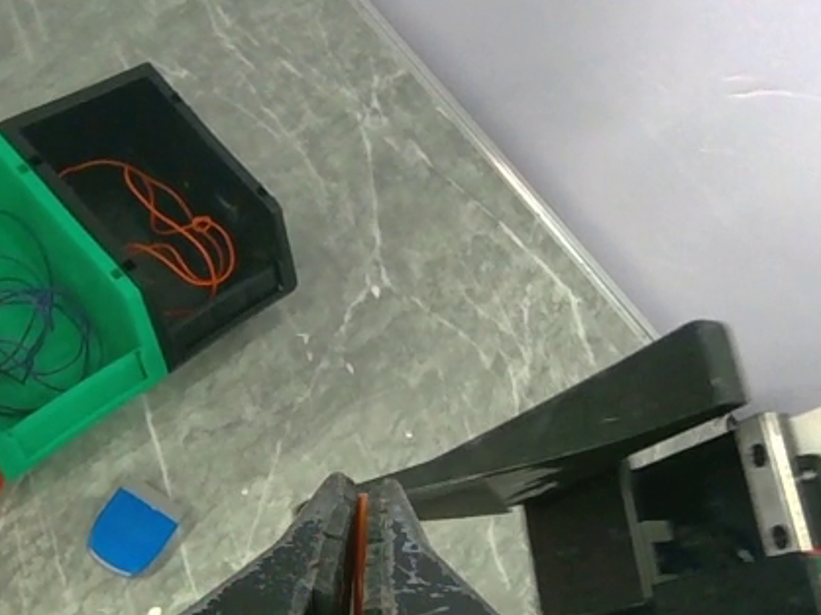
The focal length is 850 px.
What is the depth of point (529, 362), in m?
0.717
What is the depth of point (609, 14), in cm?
70.5
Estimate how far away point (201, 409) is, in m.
0.586
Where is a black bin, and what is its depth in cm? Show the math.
Position in the image: (122, 122)
Edge pixels: (82, 90), (247, 317)
Span in pixels = √((247 − 82)² + (317 − 90)²) = 281 px
True span ≈ 18.4 cm
Distance from the camera = focal length × true span ÷ span in pixels = 850 × 18.4 ÷ 281 = 55.7 cm
